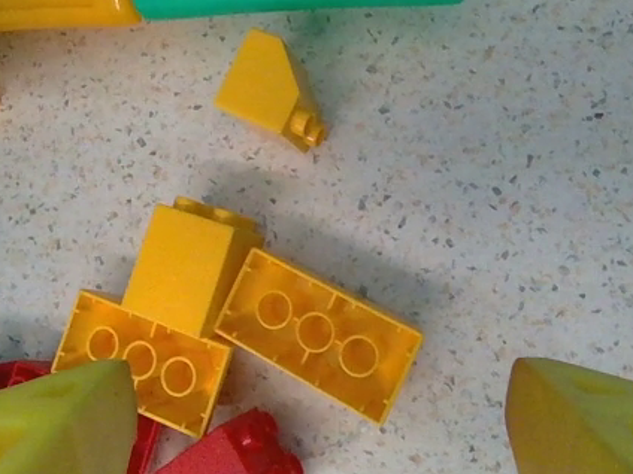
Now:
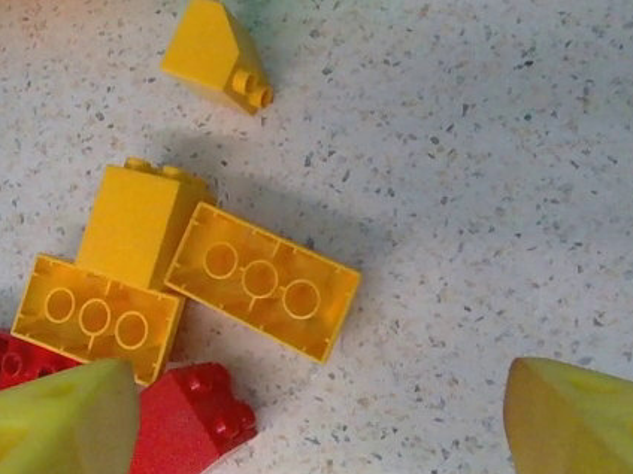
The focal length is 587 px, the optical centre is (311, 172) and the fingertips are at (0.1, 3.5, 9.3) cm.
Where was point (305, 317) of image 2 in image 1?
[363, 375]
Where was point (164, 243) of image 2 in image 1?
[216, 291]
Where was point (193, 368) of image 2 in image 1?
[243, 420]
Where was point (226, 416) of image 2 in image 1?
out of view
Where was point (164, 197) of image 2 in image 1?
[217, 243]
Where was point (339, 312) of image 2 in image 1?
[399, 373]
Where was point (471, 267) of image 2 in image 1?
[531, 326]
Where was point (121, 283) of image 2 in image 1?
[169, 328]
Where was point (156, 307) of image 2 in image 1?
[204, 354]
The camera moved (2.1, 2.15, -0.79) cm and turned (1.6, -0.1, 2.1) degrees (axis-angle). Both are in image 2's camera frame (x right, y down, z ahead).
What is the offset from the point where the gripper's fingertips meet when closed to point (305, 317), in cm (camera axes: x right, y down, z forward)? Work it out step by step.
Match in image 1: (363, 375)
Lens distortion: small
Corrected for the turn = (363, 375) rotated by (-1.6, 0.1, -2.1) degrees = (372, 391)
Shift in y = 391 − 317 = 74 px
Pixels from centre = 391 − 172 = 219 px
Depth = (focal length × move down − pixels from centre × move ahead) / shift = (587 × 2.15 − 219 × (-0.79)) / 74 = (1262.05 − (-173.01)) / 74 = 1435.06 / 74 = 19.4 cm
Right of the camera = (x − centre x) × depth / focal length = (305 − 311) × 19.4 / 587 = -0.2 cm
Down from the camera = (y − centre y) × depth / focal length = (317 − 172) × 19.4 / 587 = 4.8 cm
From the fingertips = (right, down, depth) − fingertips = (-0.2, 4.8, 19.4) − (0.1, 3.5, 9.3) = (-0.3, 1.3, 10.1) cm
Is that point where the fingertips would close? no
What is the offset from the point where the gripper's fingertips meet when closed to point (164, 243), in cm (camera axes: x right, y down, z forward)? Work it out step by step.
Match in image 1: (216, 291)
Lens distortion: small
Corrected for the turn = (216, 291) rotated by (-1.6, 0.1, -2.1) degrees = (221, 312)
Shift in y = 312 − 243 = 69 px
Pixels from centre = 312 − 172 = 140 px
Depth = (focal length × move down − pixels from centre × move ahead) / shift = (587 × 2.15 − 140 × (-0.79)) / 69 = (1262.05 − (-110.6)) / 69 = 1372.65 / 69 = 19.9 cm
Right of the camera = (x − centre x) × depth / focal length = (164 − 311) × 19.9 / 587 = -5.0 cm
Down from the camera = (y − centre y) × depth / focal length = (243 − 172) × 19.9 / 587 = 2.4 cm
From the fingertips = (right, down, depth) − fingertips = (-5.0, 2.4, 19.9) − (0.1, 3.5, 9.3) = (-5.1, -1.1, 10.6) cm
Is that point where the fingertips would close? no
